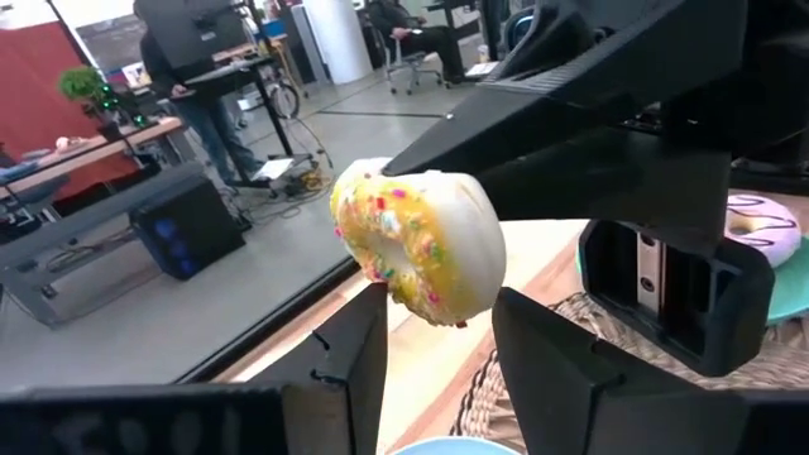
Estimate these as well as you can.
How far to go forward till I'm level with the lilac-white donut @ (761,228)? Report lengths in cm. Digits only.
27
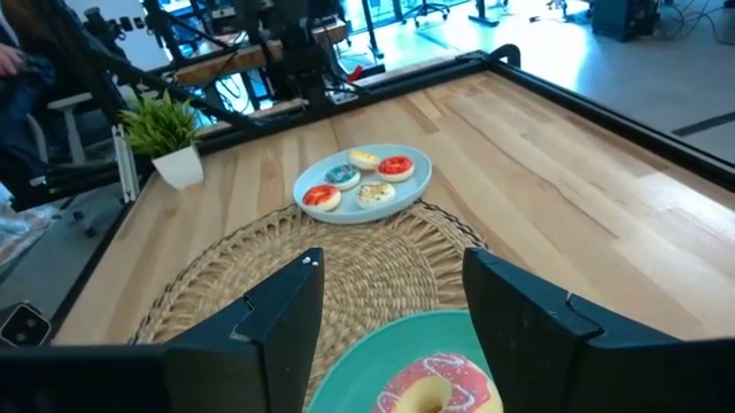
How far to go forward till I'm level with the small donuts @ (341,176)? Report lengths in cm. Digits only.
40
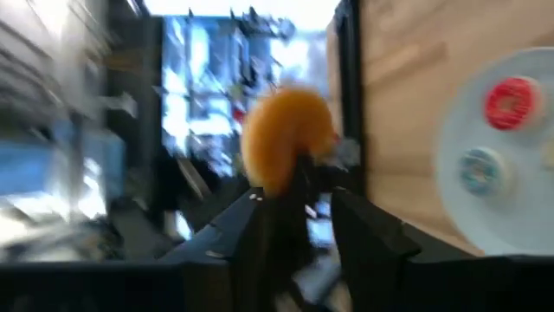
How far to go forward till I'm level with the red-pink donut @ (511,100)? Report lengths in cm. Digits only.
15
